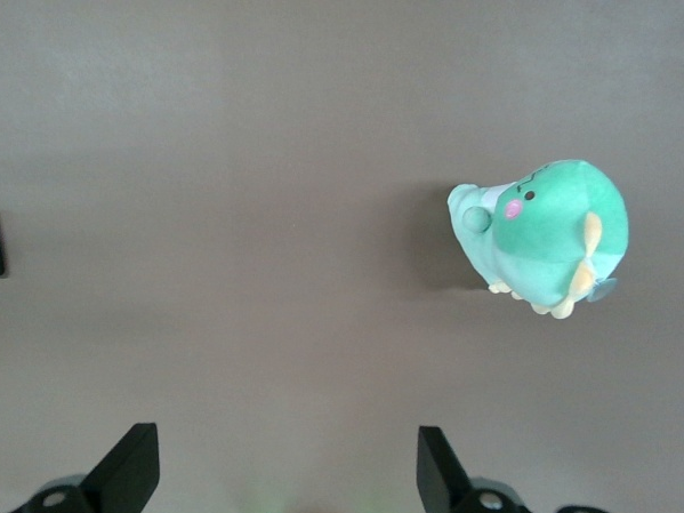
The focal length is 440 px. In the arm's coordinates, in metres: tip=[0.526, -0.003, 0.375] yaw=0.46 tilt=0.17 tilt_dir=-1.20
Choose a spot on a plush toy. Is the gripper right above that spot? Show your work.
Plush toy: pixel (545, 234)
Going straight down, the gripper lands at: (313, 237)
Error right in the picture ~ 0.190 m
Error up in the picture ~ 0.034 m
Picture right, in the arm's axes = (cos(yaw), sin(yaw)) = (cos(0.46), sin(0.46)) = (0.896, 0.444)
Picture up, in the arm's axes = (-sin(yaw), cos(yaw)) = (-0.444, 0.896)
Move = error right * picture right + error up * picture up = 0.190 * (0.896, 0.444) + 0.034 * (-0.444, 0.896) = (0.155, 0.115) m
New position = tip + move = (0.526, -0.003) + (0.155, 0.115) = (0.681, 0.112) m
Length of the move = sqrt(0.155**2 + 0.115**2) = 0.193 m
Lined up (within 0.02 m)? 0.193 >= 0.02, so no
